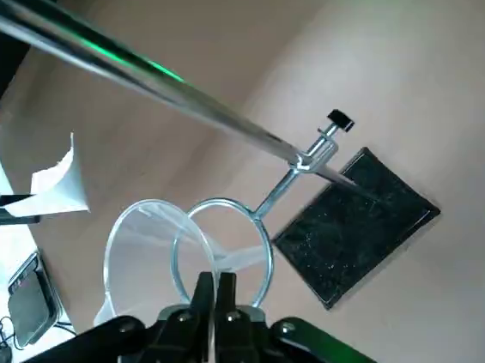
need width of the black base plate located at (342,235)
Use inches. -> 5.0 inches, roughly.
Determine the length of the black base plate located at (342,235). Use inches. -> Probably 7.9 inches.
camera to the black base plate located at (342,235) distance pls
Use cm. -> Roughly 48.3 centimetres.
